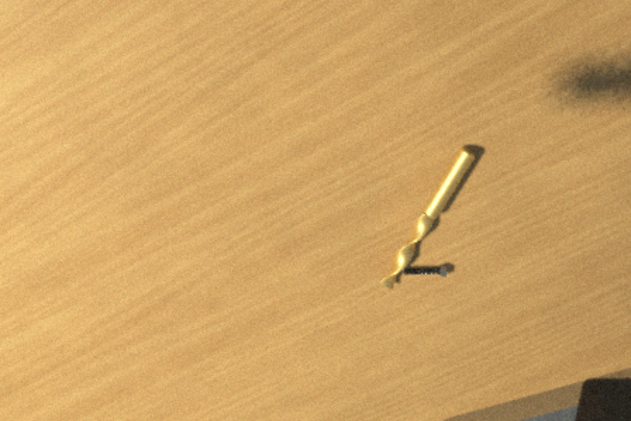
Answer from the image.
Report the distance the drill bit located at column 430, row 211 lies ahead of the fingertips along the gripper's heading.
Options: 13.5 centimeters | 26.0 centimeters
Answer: 13.5 centimeters
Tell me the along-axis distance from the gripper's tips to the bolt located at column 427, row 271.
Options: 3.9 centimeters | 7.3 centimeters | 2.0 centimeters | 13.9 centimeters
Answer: 13.9 centimeters
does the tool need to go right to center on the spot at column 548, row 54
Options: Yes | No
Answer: Yes
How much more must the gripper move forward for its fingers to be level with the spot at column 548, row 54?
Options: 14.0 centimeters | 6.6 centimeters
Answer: 14.0 centimeters
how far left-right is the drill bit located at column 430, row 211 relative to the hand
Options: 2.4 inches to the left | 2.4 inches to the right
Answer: 2.4 inches to the right
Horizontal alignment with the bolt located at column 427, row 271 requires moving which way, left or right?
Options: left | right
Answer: right
